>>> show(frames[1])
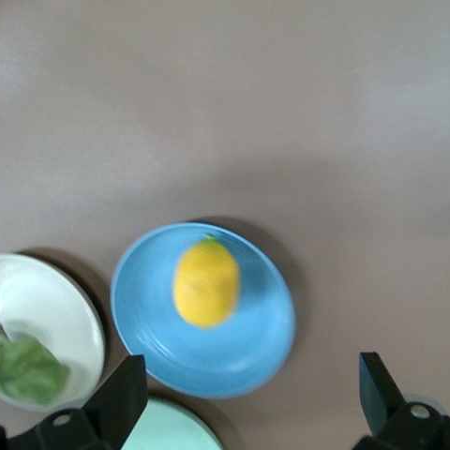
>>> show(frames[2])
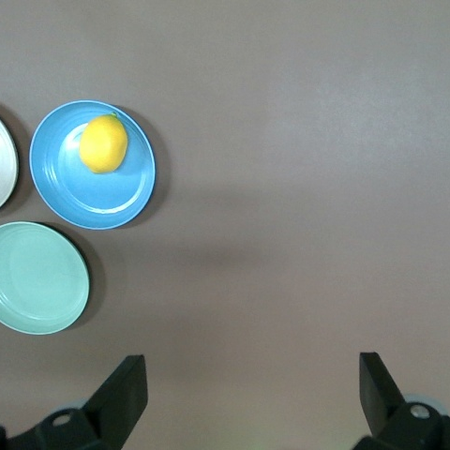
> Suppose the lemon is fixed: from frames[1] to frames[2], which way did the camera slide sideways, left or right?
right
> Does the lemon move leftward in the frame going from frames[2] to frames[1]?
no
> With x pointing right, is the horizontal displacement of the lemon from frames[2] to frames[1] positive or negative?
positive
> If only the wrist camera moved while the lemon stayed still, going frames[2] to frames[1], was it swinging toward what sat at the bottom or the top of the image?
the top
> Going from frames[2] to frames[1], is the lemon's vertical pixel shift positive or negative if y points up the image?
negative
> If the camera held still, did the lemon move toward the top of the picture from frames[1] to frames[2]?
yes
